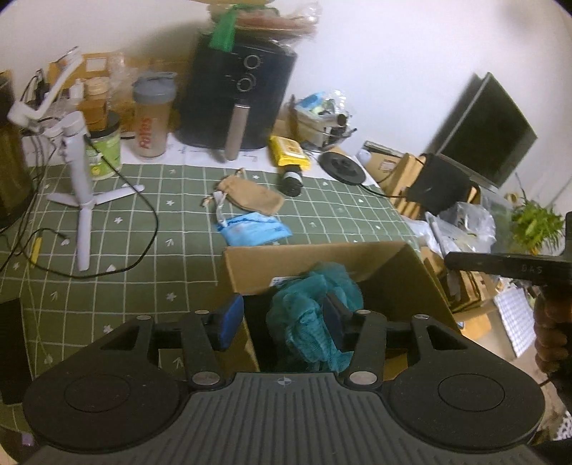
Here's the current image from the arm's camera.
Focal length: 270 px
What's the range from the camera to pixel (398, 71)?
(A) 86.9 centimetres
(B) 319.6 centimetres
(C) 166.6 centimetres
(A) 86.9 centimetres
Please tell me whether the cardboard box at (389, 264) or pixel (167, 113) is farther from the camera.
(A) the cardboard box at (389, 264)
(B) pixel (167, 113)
(B) pixel (167, 113)
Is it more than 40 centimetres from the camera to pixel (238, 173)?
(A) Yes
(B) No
(A) Yes
